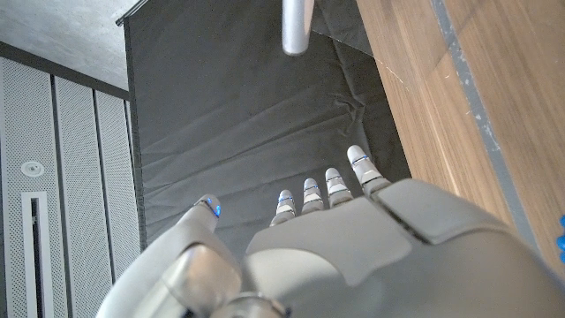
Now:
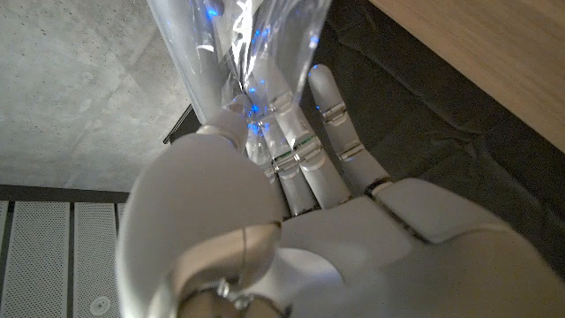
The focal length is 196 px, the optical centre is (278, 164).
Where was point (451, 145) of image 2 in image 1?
[345, 107]
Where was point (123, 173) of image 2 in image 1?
[62, 43]
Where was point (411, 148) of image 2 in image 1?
[321, 102]
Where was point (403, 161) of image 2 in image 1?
[313, 110]
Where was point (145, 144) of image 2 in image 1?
[93, 17]
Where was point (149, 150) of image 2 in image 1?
[99, 27]
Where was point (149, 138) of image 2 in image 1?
[99, 11]
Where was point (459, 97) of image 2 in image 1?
[364, 74]
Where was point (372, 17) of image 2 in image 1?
out of view
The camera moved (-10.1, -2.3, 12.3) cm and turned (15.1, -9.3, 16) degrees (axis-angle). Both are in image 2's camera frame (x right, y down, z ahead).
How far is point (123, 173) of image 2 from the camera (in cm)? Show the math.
In image 1: (62, 43)
Lens distortion: small, but non-square pixels can throw off triangulation
Depth by eye ≈ 121.9 cm
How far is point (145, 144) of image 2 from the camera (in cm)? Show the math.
In image 1: (93, 17)
Lens distortion: small, but non-square pixels can throw off triangulation
Depth by eye ≈ 113.2 cm
